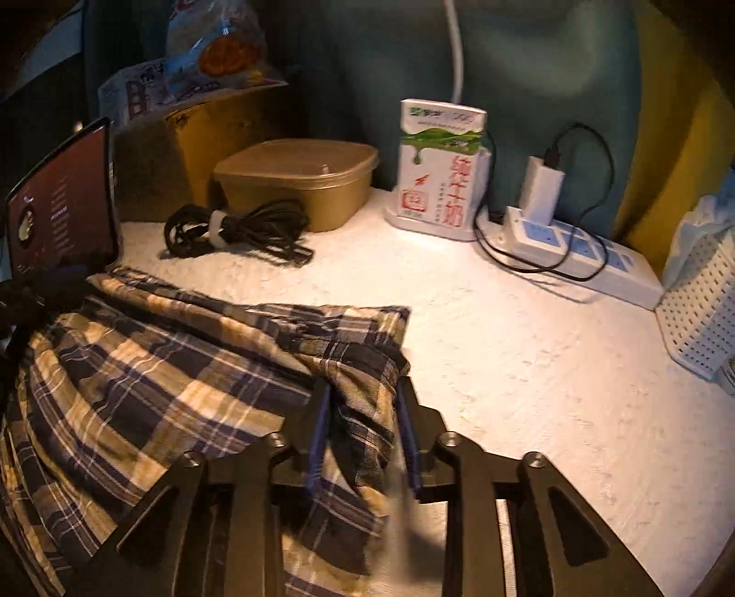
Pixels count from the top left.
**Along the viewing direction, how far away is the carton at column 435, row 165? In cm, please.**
20.1 centimetres

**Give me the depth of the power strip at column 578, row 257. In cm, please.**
18.8 centimetres

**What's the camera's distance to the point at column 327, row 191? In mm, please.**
216 millimetres

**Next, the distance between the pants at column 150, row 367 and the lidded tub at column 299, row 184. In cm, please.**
17.7 centimetres

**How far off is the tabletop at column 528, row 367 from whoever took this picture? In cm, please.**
15.3 centimetres

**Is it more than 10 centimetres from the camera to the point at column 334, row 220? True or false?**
True

